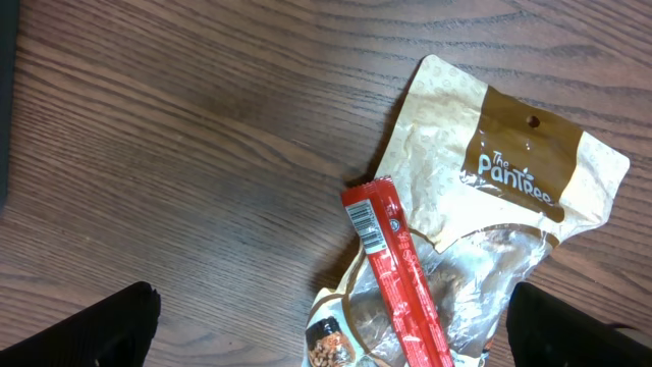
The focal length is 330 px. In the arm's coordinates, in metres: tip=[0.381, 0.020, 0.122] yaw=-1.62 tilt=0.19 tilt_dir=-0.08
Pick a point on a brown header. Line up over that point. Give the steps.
Brown header: at (522, 151)
Going straight down, the gripper lands at: (325, 185)
Error right in the image ~ 0.116 m
Error up in the image ~ 0.028 m
Image right, in the arm's axes = (cos(yaw), sin(yaw)) = (cos(-1.62), sin(-1.62)) = (-0.049, -0.999)
Image up, in the arm's axes = (-sin(yaw), cos(yaw)) = (0.999, -0.049)
Move = error right * image right + error up * image up = 0.116 * (-0.049, -0.999) + 0.028 * (0.999, -0.049) = (0.022, -0.117) m
New position = tip + move = (0.381, 0.020) + (0.022, -0.117) = (0.403, -0.097) m
Distance to move = sqrt(0.022**2 + (-0.117)**2) = 0.119 m
Lined up before the move (within 0.02 m)? 0.119 >= 0.02, so no
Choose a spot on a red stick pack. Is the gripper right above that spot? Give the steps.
Red stick pack: at (372, 203)
Going straight down, the gripper lands at: (325, 185)
Error right in the image ~ 0.028 m
Error up in the image ~ -0.006 m
Image right, in the arm's axes = (cos(yaw), sin(yaw)) = (cos(-1.62), sin(-1.62)) = (-0.049, -0.999)
Image up, in the arm's axes = (-sin(yaw), cos(yaw)) = (0.999, -0.049)
Move = error right * image right + error up * image up = 0.028 * (-0.049, -0.999) + (-0.006) * (0.999, -0.049) = (-0.007, -0.028) m
New position = tip + move = (0.381, 0.020) + (-0.007, -0.028) = (0.374, -0.008) m
Distance to move = sqrt((-0.007)**2 + (-0.028)**2) = 0.029 m
Lined up (within 0.02 m)? 0.029 >= 0.02, so no
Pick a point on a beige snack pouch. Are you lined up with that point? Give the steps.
Beige snack pouch: at (507, 178)
Going straight down, the gripper lands at: (325, 185)
Error right in the image ~ 0.107 m
Error up in the image ~ 0.012 m
Image right, in the arm's axes = (cos(yaw), sin(yaw)) = (cos(-1.62), sin(-1.62)) = (-0.049, -0.999)
Image up, in the arm's axes = (-sin(yaw), cos(yaw)) = (0.999, -0.049)
Move = error right * image right + error up * image up = 0.107 * (-0.049, -0.999) + 0.012 * (0.999, -0.049) = (0.007, -0.107) m
New position = tip + move = (0.381, 0.020) + (0.007, -0.107) = (0.388, -0.087) m
Distance to move = sqrt(0.007**2 + (-0.107)**2) = 0.107 m
Lined up (within 0.02 m)? 0.107 >= 0.02, so no
